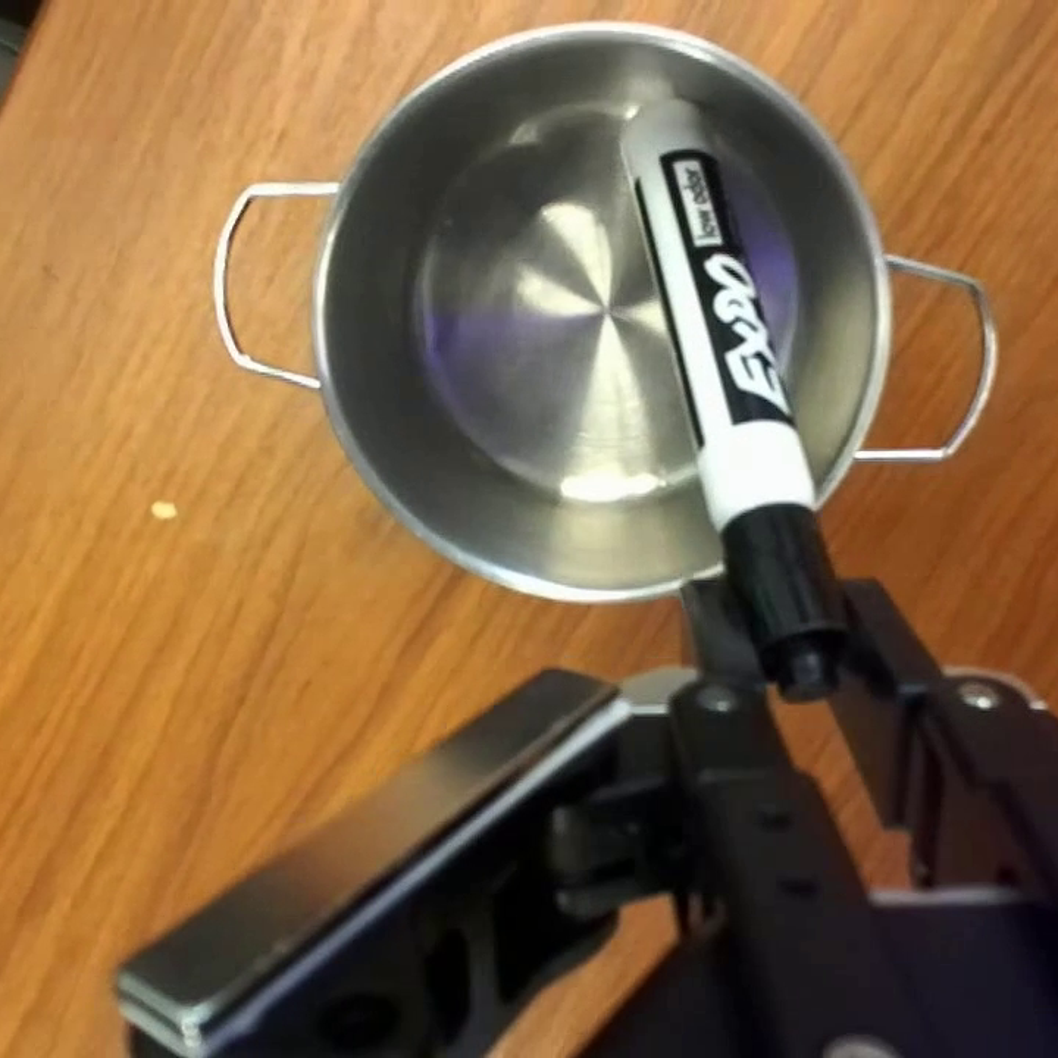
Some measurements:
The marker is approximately 1.6 centimeters in width.
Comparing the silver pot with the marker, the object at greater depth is the silver pot.
